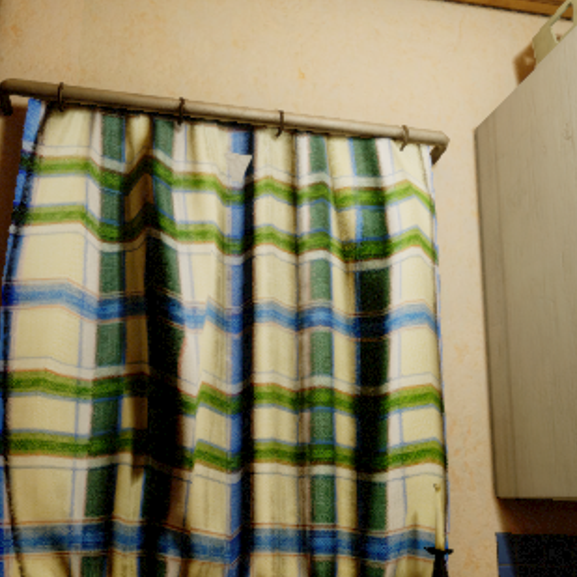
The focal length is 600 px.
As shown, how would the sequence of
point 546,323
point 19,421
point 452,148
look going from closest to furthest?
1. point 19,421
2. point 546,323
3. point 452,148

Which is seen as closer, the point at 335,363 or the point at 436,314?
the point at 335,363

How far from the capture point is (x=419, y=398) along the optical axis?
5.15 ft

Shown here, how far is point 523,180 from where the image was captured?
1.77 metres

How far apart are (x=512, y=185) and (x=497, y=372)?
1.69 feet

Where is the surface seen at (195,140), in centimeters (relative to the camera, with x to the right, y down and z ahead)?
(-26, -39, 169)

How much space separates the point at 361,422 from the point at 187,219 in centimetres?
70

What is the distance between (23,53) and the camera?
5.66ft

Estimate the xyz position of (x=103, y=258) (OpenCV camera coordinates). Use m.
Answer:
(-0.49, -0.07, 1.56)

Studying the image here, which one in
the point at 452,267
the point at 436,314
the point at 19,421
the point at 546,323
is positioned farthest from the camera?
the point at 452,267

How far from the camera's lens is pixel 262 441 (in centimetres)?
146

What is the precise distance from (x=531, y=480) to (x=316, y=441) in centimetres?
55

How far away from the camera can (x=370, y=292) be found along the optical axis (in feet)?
5.50

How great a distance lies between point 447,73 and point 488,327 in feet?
2.73

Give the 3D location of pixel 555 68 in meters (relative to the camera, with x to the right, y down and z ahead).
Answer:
(0.65, -0.53, 1.72)

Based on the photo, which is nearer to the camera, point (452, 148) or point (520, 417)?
point (520, 417)

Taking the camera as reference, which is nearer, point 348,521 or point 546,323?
point 348,521

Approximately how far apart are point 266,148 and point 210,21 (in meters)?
0.48

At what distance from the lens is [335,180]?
1.79 metres

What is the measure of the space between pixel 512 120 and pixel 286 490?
121 centimetres

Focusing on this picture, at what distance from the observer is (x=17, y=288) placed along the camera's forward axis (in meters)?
1.42

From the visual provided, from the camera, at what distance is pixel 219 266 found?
162cm

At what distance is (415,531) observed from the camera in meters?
1.49
